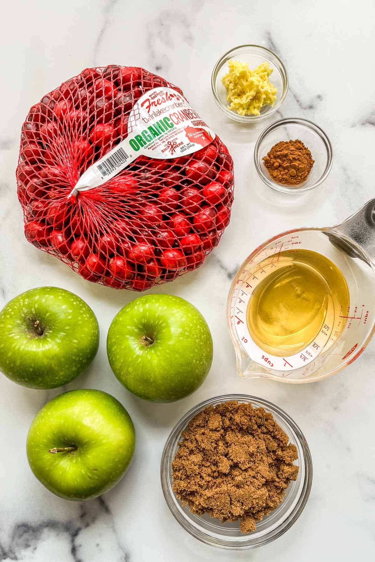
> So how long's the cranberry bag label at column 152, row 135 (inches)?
4.3 inches.
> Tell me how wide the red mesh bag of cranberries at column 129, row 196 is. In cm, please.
16.9 centimetres.
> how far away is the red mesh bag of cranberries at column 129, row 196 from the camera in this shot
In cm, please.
52.9 centimetres.
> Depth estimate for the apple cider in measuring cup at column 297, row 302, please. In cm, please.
54.4 centimetres.
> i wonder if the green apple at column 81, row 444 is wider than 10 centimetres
No.
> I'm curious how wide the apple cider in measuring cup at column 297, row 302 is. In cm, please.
8.0 centimetres.
